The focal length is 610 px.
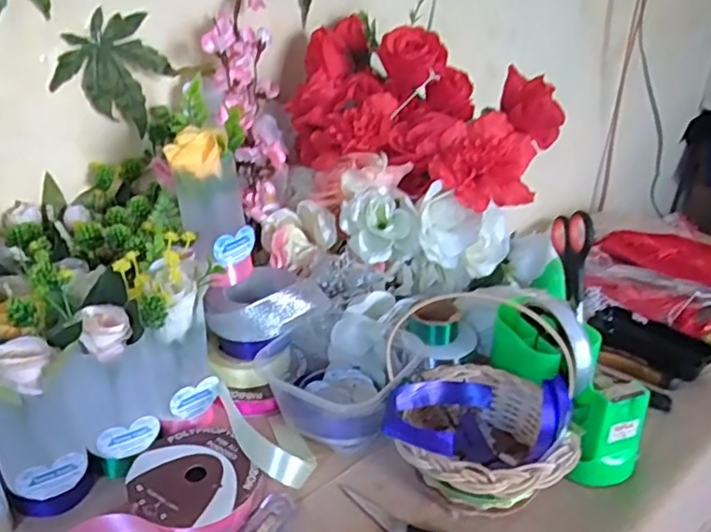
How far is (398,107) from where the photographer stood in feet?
2.000

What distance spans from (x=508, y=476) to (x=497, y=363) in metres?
0.149

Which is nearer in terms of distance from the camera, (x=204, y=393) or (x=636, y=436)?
(x=636, y=436)

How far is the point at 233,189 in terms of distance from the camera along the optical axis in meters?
0.542

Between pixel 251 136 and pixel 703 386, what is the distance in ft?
1.603

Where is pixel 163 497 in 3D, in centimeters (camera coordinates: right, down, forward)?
(-13.4, 16.1, 42.8)

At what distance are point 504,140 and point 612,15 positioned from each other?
77.0 cm

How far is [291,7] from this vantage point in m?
0.676

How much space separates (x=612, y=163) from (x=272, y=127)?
0.981 meters

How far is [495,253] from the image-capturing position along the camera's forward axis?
2.133ft

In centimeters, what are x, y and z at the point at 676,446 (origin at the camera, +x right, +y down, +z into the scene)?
(25.8, 14.5, 49.2)

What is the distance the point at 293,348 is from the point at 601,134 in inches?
39.30

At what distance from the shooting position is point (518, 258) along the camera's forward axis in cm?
67.9

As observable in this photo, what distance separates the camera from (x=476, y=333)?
57.7 cm

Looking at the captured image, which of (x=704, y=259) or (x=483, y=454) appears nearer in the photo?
(x=483, y=454)

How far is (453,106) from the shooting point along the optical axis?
0.625 m

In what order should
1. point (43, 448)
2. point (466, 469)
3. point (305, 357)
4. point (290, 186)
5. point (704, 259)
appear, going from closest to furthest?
point (466, 469) < point (43, 448) < point (305, 357) < point (290, 186) < point (704, 259)

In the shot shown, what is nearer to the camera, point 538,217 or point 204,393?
point 204,393

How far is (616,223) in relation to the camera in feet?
3.888

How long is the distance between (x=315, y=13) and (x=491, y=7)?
36.4 centimetres

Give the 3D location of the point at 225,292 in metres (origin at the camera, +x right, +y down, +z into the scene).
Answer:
(-0.115, 0.024, 0.543)

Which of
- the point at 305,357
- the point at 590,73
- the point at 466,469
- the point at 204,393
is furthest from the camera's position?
the point at 590,73

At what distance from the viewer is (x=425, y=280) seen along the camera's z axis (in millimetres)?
628
